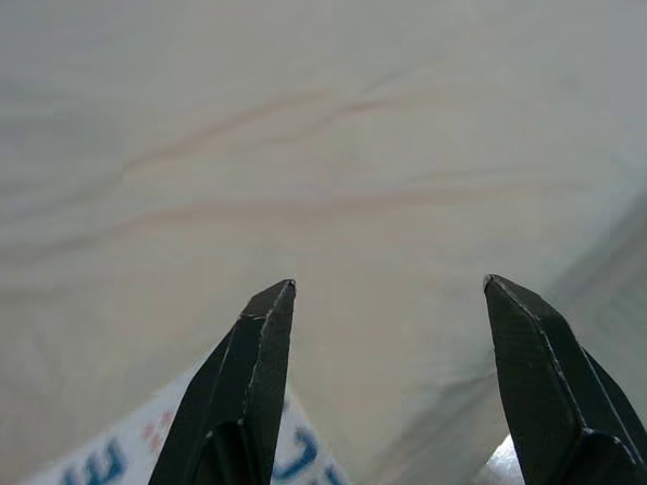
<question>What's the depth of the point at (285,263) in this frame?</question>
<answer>approximately 0.429 m</answer>
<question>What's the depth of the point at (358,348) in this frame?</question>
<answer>approximately 0.384 m</answer>
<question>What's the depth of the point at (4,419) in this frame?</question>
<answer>approximately 0.384 m</answer>
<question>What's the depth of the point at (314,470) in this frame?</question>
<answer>approximately 0.348 m</answer>
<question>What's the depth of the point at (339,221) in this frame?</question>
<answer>approximately 0.445 m</answer>
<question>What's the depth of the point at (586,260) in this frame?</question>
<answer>approximately 0.452 m</answer>
